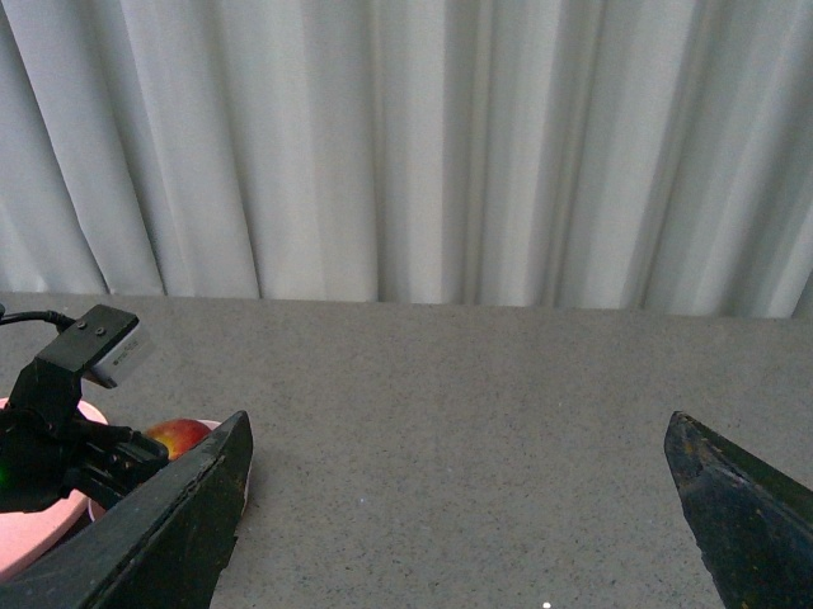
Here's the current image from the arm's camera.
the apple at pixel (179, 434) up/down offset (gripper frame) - down: 192 millimeters
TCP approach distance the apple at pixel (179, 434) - 196 millimeters
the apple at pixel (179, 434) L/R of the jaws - left
